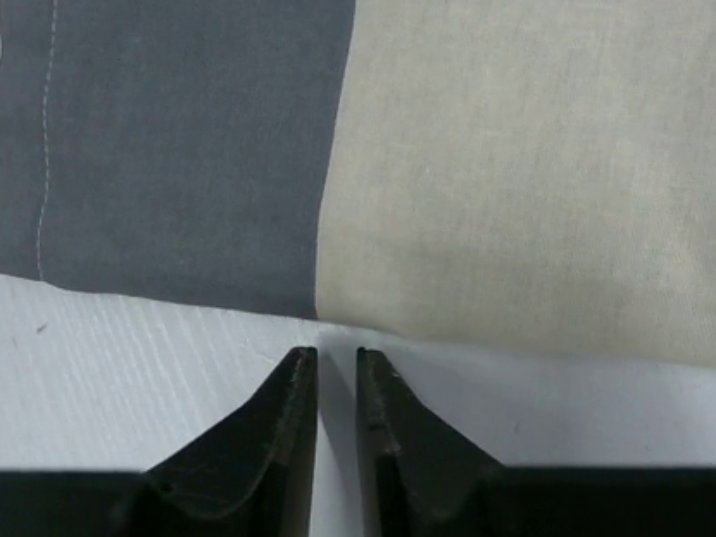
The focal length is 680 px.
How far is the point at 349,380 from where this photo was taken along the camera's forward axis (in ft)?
0.488

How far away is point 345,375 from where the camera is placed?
0.488ft

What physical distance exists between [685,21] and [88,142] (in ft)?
0.422

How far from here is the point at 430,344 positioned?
0.142 meters

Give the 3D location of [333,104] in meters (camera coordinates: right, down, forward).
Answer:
(-0.005, -0.034, 0.142)

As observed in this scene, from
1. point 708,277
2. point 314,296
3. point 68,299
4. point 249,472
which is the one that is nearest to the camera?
point 249,472

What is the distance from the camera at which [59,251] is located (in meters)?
0.165

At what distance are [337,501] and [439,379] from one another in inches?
1.49

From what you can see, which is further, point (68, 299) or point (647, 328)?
point (68, 299)

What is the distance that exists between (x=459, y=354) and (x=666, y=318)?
4.0 cm

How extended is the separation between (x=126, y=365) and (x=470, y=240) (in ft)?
0.293

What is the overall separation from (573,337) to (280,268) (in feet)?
0.202

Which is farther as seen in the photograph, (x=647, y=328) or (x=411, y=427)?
(x=647, y=328)

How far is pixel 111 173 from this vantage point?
15.8 centimetres

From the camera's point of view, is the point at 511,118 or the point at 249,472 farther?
the point at 511,118

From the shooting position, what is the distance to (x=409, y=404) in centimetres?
10.6

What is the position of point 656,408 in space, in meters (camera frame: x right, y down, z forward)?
(0.058, 0.027, 0.133)

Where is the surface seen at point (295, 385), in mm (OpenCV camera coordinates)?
(-11, 20, 116)

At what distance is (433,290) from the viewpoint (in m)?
0.138

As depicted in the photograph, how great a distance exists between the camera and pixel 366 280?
0.465 feet

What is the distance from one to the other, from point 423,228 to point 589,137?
0.035m

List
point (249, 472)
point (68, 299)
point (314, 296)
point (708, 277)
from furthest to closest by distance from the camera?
point (68, 299)
point (314, 296)
point (708, 277)
point (249, 472)

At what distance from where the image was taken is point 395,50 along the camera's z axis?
0.137 metres
